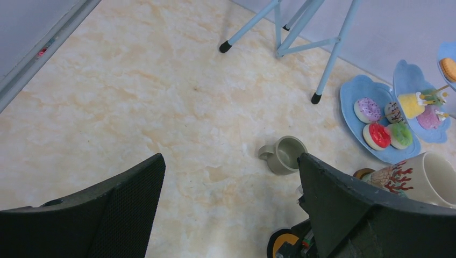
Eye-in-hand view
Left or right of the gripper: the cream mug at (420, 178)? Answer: Right
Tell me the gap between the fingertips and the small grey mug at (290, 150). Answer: 12.5 in
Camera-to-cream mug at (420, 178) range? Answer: 14.8 in
